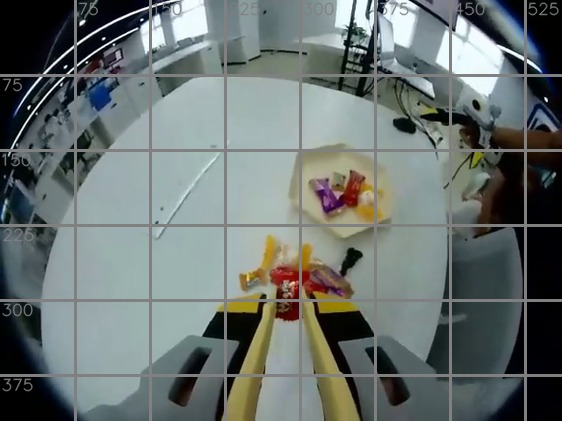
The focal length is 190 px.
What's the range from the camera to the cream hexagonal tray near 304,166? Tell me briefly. 37.5 centimetres, roughly.
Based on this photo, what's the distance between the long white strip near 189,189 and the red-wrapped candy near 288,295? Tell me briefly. My estimate is 33.7 centimetres.
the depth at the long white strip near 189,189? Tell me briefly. 36.0 centimetres from the camera.
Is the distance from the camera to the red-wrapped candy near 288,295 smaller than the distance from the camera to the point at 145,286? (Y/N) Y.
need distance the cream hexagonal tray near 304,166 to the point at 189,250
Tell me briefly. My estimate is 27.9 centimetres.
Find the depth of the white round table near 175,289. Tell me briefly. Roughly 26.1 centimetres from the viewpoint.
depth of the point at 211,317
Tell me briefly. 24.4 centimetres.
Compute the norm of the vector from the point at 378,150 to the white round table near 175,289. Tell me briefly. 54.9 centimetres
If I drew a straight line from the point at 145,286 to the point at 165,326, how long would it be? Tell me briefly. Looks like 8.8 centimetres.
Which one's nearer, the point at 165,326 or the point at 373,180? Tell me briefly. The point at 165,326 is the nearer one.
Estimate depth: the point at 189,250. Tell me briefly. Roughly 29.7 centimetres.
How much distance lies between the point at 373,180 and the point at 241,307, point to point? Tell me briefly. Best guess: 37.0 centimetres.
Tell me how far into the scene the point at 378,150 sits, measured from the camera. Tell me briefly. I'd estimate 42.4 centimetres.
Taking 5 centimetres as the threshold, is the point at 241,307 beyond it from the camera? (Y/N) Y.
